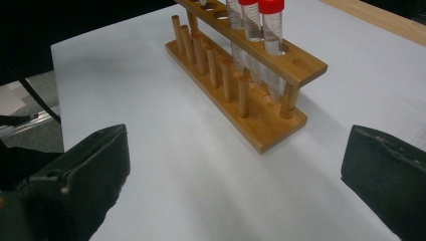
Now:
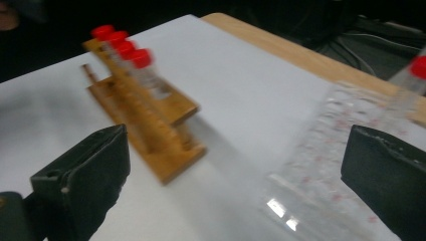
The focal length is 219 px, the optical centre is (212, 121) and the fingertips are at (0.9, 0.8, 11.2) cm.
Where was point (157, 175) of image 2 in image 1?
[256, 141]
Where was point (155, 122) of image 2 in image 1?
[246, 84]
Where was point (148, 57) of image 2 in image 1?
[282, 0]
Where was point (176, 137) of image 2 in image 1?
[271, 103]
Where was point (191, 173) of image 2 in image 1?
[289, 143]
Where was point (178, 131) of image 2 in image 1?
[289, 94]
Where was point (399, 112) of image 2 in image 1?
out of view
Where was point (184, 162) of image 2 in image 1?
[284, 130]
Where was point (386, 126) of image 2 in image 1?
out of view
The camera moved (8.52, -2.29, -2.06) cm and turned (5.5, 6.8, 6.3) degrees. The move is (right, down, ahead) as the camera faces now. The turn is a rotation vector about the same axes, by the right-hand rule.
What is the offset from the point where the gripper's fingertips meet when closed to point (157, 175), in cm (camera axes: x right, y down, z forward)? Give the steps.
In image 1: (256, 141)
Lens distortion: small
Without the rotation = (256, 141) rotated by (-5.5, -6.8, -6.3) degrees = (233, 158)
Parallax in x = 233 - 157 = 76 px
Pixels from centre = 233 - 212 = 21 px
Depth = (focal length * move right - pixels from centre * move ahead) / parallax = (219 * 8.52 - 21 * (-2.06)) / 76 = (1865.88 - (-43.26)) / 76 = 1909.14 / 76 = 25.1 cm
Right of the camera = (x - centre x) * depth / focal length = (157 - 212) * 25.1 / 219 = -6.3 cm
Down from the camera = (y - centre y) * depth / focal length = (175 - 121) * 25.1 / 219 = 6.2 cm
From the fingertips = (right, down, depth) - fingertips = (-6.3, 6.2, 25.1) - (0.9, 0.8, 11.2) = (-7.2, 5.4, 13.9) cm
Between the fingers? no
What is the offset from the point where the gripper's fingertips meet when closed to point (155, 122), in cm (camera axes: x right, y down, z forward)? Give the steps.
In image 1: (246, 84)
Lens distortion: small
Without the rotation = (246, 84) rotated by (-5.5, -6.8, -6.3) degrees = (217, 104)
Parallax in x = 217 - 155 = 62 px
Pixels from centre = 217 - 212 = 5 px
Depth = (focal length * move right - pixels from centre * move ahead) / parallax = (219 * 8.52 - 5 * (-2.06)) / 62 = (1865.88 - (-10.3)) / 62 = 1876.18 / 62 = 30.3 cm
Right of the camera = (x - centre x) * depth / focal length = (155 - 212) * 30.3 / 219 = -7.9 cm
Down from the camera = (y - centre y) * depth / focal length = (122 - 121) * 30.3 / 219 = 0.1 cm
From the fingertips = (right, down, depth) - fingertips = (-7.9, 0.1, 30.3) - (0.9, 0.8, 11.2) = (-8.8, -0.7, 19.1) cm
Between the fingers? no
